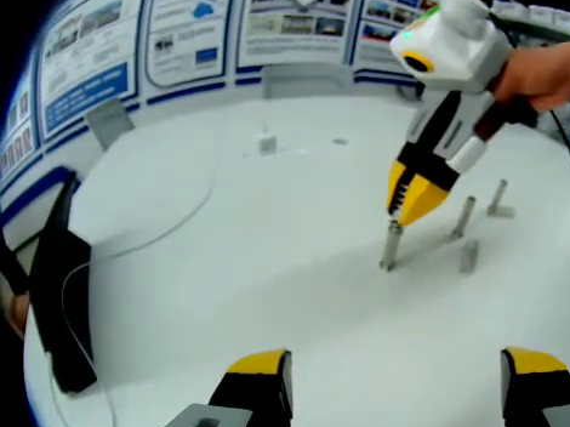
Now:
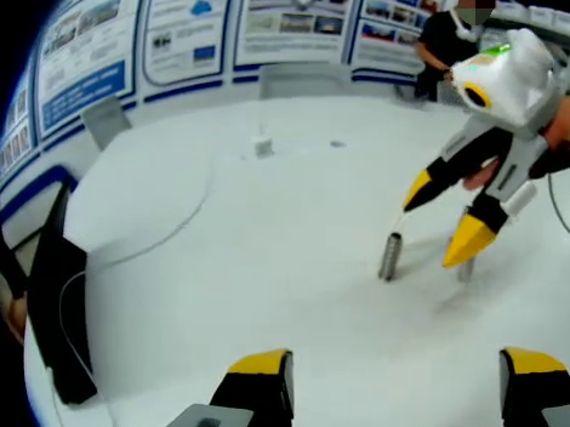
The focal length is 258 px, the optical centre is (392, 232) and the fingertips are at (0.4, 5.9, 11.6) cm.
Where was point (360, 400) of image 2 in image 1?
[362, 394]
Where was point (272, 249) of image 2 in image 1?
[273, 242]
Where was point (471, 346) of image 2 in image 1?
[473, 339]
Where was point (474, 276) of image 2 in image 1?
[476, 269]
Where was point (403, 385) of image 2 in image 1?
[404, 377]
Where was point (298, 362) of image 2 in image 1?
[298, 360]
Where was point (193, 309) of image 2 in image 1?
[195, 302]
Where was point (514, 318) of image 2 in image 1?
[517, 313]
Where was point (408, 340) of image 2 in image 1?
[409, 331]
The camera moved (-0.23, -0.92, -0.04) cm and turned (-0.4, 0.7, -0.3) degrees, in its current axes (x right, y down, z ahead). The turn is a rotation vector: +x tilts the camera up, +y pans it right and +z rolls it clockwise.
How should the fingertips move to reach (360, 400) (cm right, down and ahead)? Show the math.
In image 1: (362, 394)
Lens distortion: too large to triangulate
Depth by eye ≈ 16.7 cm
Right of the camera ≈ -2.4 cm
Down from the camera ≈ 13.0 cm
From the fingertips = (right, down, depth) - fingertips = (-2.4, 13.0, 16.7) - (0.4, 5.9, 11.6) = (-2.8, 7.1, 5.1) cm
Between the fingers? no
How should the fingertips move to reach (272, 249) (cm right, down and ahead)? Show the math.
In image 1: (273, 242)
Lens distortion: small
Without the rotation = (273, 242) rotated by (0.4, -0.7, 0.3) degrees = (269, 240)
Shift in y = 240 - 249 = -9 px, too small to triangulate
Depth by eye ≈ 27.0 cm
Right of the camera ≈ -13.6 cm
Down from the camera ≈ 1.9 cm
From the fingertips = (right, down, depth) - fingertips = (-13.6, 1.9, 27.0) - (0.4, 5.9, 11.6) = (-14.0, -4.0, 15.4) cm
Between the fingers? no
